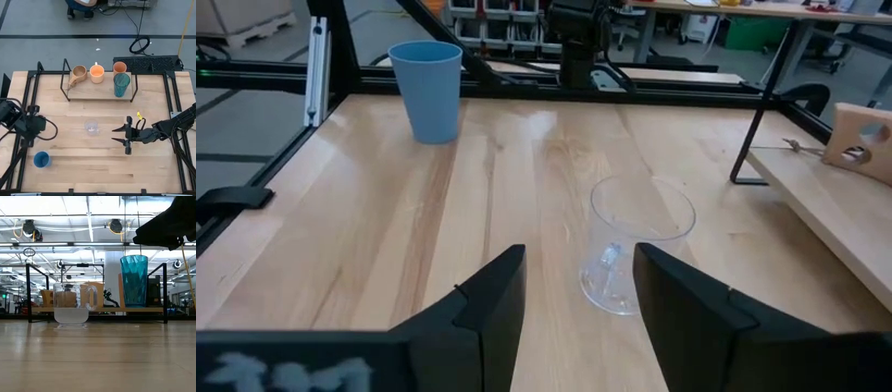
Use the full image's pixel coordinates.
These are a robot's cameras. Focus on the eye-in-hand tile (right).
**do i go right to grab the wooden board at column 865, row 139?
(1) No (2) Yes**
(2) Yes

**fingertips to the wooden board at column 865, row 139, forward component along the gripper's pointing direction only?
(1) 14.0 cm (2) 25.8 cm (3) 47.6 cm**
(2) 25.8 cm

